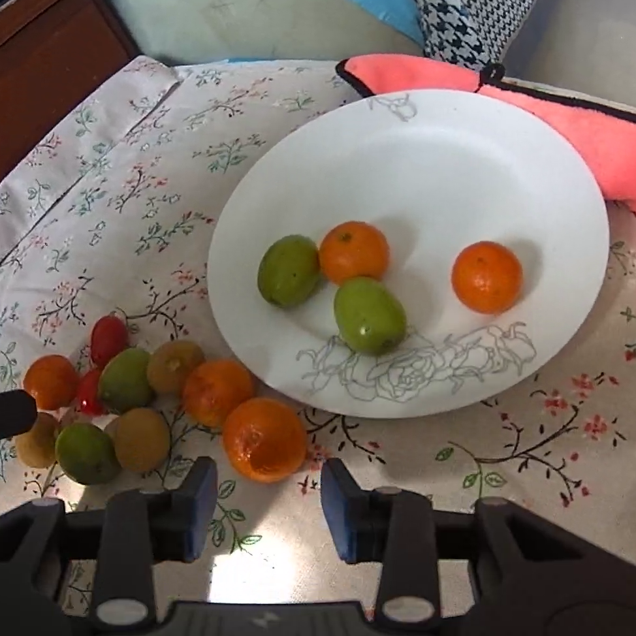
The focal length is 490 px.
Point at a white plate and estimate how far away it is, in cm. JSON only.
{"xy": [446, 170], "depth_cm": 23.2}
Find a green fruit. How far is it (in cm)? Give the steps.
Pixel: (370, 318)
Opposite edges: (339, 286), (394, 346)
Size in pixels = sqrt((394 - 339)**2 + (346 - 286)**2) = 81 px
True size ~ 3.4 cm
Distance = focal length * true size / size in pixels = 490 * 3.4 / 81 = 20.6 cm
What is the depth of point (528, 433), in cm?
16.8
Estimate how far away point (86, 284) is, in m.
0.308
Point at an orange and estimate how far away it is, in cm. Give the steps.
Pixel: (265, 439)
Opposite edges: (243, 402), (284, 477)
Size in pixels = sqrt((284 - 243)**2 + (477 - 402)**2) = 85 px
True size ~ 3.3 cm
Distance = focal length * true size / size in pixels = 490 * 3.3 / 85 = 19.0 cm
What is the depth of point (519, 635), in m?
0.048
